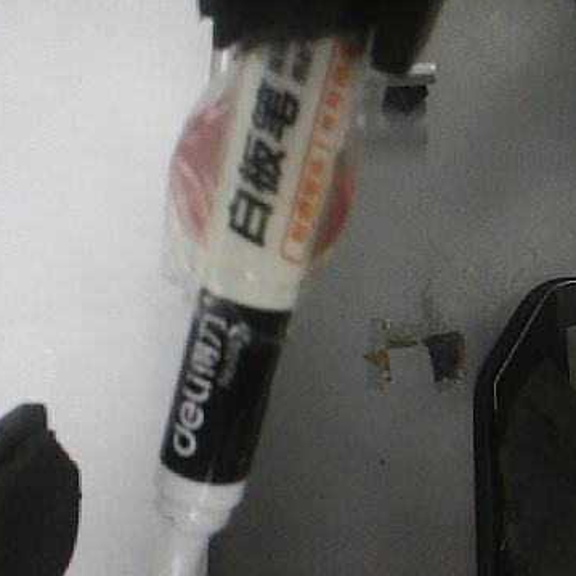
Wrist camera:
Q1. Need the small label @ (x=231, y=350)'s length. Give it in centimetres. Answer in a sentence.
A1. The true length of the small label @ (x=231, y=350), not its pixel size, is 2.7 cm.

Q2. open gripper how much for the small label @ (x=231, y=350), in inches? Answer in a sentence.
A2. The estimated width of the small label @ (x=231, y=350) is 0.5 in.

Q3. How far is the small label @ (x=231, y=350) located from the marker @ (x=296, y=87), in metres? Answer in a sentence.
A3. Measured in 3D, the distance from the small label @ (x=231, y=350) to the marker @ (x=296, y=87) is 0.039 m.

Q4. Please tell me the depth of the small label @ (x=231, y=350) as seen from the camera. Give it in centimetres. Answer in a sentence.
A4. The range from the camera to the small label @ (x=231, y=350) is 11.5 cm.

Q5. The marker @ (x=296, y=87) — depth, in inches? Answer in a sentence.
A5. From the lens, the marker @ (x=296, y=87) is about 4.3 in away.

